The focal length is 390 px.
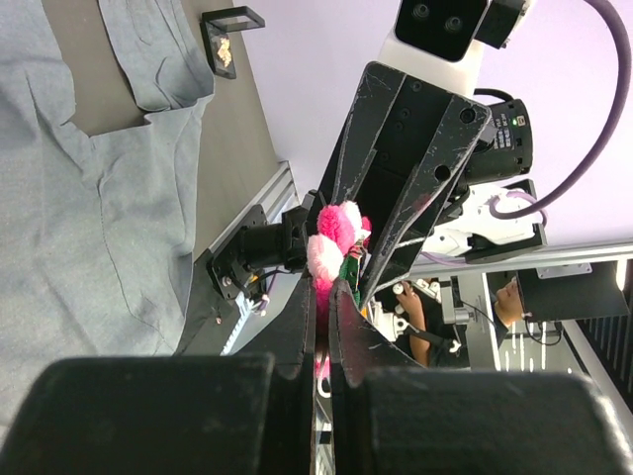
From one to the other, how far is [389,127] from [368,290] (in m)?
0.097

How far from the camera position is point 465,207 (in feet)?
1.341

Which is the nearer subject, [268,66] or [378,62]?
[378,62]

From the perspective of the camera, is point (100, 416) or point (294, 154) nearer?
point (100, 416)

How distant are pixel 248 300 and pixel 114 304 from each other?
0.257m

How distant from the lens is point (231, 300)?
1.718ft

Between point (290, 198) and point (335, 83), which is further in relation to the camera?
point (290, 198)

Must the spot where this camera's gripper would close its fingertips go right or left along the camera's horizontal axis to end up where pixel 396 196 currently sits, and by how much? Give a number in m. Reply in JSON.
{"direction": "right", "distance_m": 0.042}

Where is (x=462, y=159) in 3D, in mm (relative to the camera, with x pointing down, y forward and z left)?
(-39, 192, -70)

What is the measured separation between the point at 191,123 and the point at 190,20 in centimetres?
17.3

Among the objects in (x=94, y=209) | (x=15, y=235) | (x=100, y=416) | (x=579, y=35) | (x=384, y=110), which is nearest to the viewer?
(x=100, y=416)

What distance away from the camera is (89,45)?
13.48 inches

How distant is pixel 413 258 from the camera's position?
0.686 feet

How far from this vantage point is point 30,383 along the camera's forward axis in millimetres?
249

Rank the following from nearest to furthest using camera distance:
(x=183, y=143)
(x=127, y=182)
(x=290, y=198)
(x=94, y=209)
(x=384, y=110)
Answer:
(x=384, y=110)
(x=94, y=209)
(x=127, y=182)
(x=183, y=143)
(x=290, y=198)

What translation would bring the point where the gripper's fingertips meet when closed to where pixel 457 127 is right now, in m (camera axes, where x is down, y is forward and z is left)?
(-0.075, 0.044, -0.067)

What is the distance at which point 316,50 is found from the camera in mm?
696

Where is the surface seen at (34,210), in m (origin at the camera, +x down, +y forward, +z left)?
(-0.019, 0.258, 0.194)

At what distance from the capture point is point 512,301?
940 mm

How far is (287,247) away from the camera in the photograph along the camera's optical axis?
51.8 cm

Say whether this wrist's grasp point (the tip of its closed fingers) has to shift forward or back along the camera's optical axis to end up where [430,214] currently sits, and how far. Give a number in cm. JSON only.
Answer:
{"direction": "forward", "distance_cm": 4.9}

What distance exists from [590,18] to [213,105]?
24.01 inches

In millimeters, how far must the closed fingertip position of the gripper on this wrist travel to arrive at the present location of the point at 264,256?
405

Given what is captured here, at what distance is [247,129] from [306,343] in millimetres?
629

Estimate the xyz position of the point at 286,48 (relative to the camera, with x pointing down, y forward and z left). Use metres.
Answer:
(-0.346, 0.703, 0.065)

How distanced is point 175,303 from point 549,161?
70.4 centimetres

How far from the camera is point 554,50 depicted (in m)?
0.641
